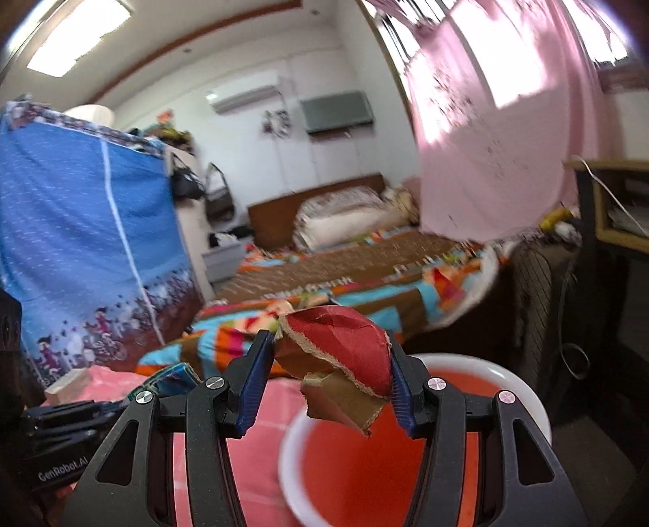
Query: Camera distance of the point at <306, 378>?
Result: The point at <306, 378> sits 0.10m from the camera.
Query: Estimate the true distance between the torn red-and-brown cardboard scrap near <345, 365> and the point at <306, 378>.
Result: The torn red-and-brown cardboard scrap near <345, 365> and the point at <306, 378> are 0.02m apart.
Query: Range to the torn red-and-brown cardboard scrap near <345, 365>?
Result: The torn red-and-brown cardboard scrap near <345, 365> has a depth from the camera of 0.09m.
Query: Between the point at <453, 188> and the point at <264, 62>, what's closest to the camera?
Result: Between the point at <453, 188> and the point at <264, 62>, the one closer to the camera is the point at <453, 188>.
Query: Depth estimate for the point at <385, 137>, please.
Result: Relative to the camera, the point at <385, 137> sits at a depth of 2.10m.
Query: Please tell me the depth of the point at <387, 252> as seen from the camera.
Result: The distance from the camera to the point at <387, 252> is 1.30m.
